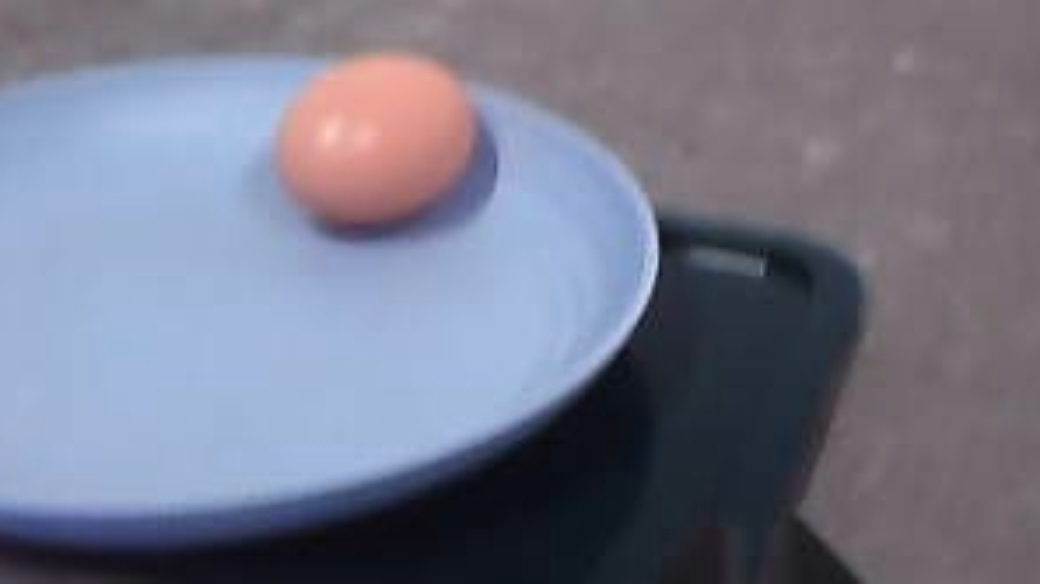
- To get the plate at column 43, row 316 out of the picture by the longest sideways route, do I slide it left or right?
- Right.
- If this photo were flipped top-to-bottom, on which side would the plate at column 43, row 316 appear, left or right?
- Left.
